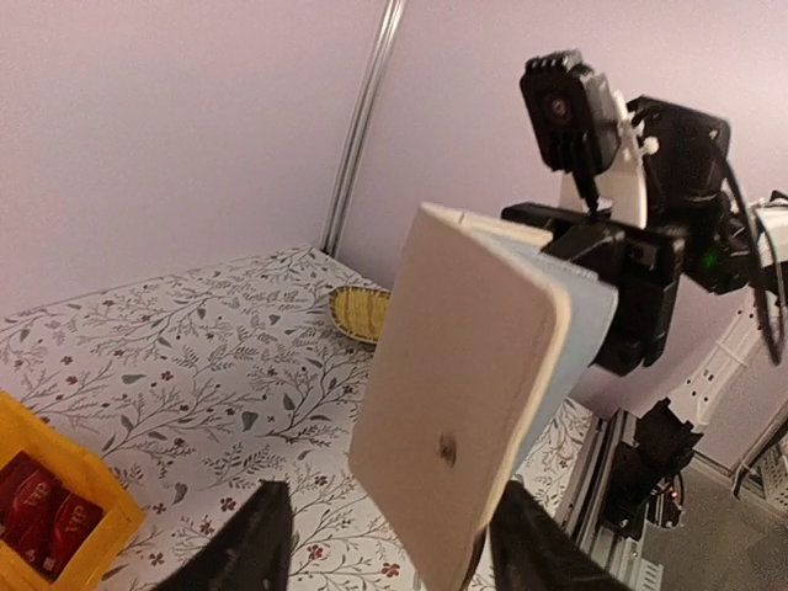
how to center the jaws on the yellow bin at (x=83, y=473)? left or right, up or down, how much
A) left by 0.260 m and up by 0.167 m B) right by 0.260 m and up by 0.167 m C) left by 0.260 m and down by 0.167 m D) right by 0.260 m and down by 0.167 m
Answer: C
Does the TCP fall short of the yellow bin after 0.069 m along its heading?
A) Yes B) No
Answer: A
